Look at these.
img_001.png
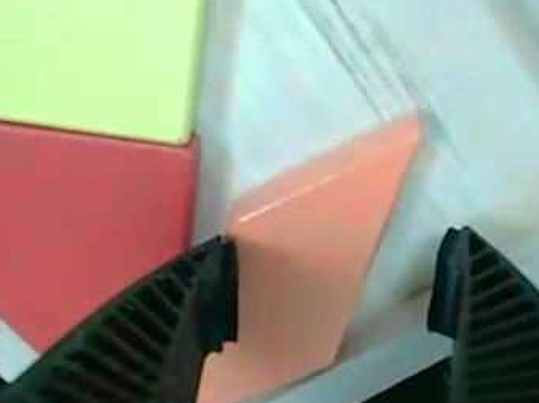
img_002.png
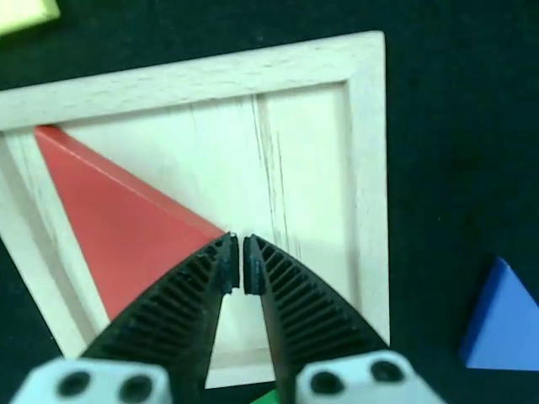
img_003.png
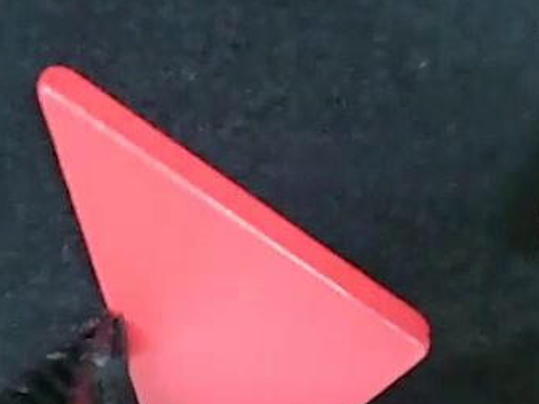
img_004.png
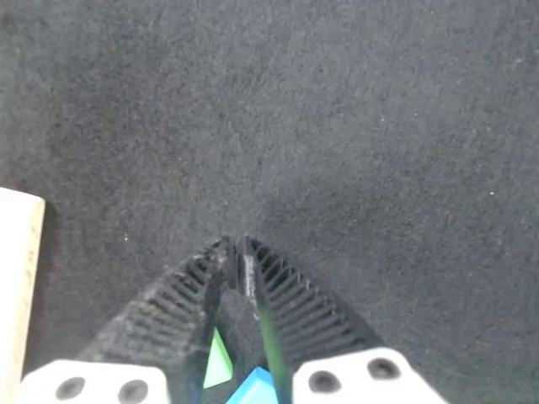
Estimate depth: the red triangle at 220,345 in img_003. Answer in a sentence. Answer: The camera is 120 mm from the red triangle at 220,345 in img_003.
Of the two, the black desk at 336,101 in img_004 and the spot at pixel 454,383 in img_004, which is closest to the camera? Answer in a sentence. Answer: I'd say the black desk at 336,101 in img_004.
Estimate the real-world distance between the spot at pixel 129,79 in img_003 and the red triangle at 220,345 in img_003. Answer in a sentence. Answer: The distance is about 46 mm.
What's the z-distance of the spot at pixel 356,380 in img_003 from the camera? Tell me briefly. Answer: Somewhere near 121 mm.
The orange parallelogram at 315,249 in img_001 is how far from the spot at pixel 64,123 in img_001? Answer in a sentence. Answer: That's roughly 44 mm.
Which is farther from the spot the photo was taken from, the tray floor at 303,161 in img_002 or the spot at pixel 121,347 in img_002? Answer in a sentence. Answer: The tray floor at 303,161 in img_002 lies farther out.
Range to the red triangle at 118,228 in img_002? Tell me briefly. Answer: Looks like 130 mm.
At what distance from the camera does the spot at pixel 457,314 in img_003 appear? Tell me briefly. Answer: Around 123 mm.
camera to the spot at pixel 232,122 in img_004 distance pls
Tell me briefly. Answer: Estimated at 134 mm.
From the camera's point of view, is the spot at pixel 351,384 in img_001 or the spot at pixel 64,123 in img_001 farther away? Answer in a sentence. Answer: The more distant is the spot at pixel 351,384 in img_001.
